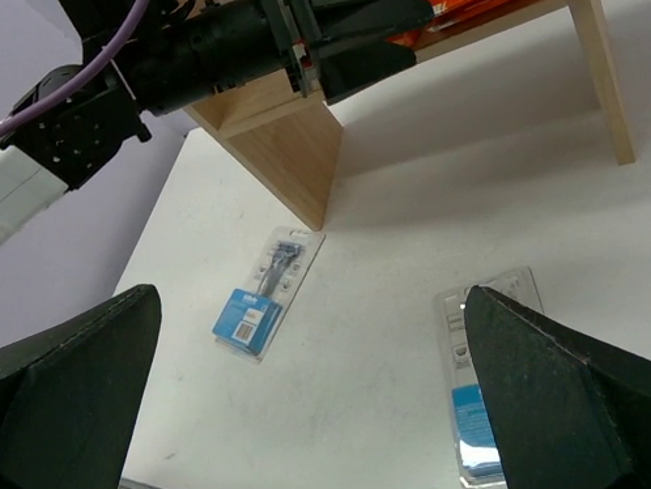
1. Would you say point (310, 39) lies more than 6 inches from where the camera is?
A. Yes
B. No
A. Yes
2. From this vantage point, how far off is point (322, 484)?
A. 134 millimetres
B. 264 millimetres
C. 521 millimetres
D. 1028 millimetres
C. 521 millimetres
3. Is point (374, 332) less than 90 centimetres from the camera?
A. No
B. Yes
B. Yes
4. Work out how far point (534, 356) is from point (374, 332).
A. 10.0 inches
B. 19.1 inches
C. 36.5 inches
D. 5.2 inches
B. 19.1 inches
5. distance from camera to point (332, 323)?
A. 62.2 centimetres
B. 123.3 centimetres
A. 62.2 centimetres
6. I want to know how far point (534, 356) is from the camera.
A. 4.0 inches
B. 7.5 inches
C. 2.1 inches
A. 4.0 inches
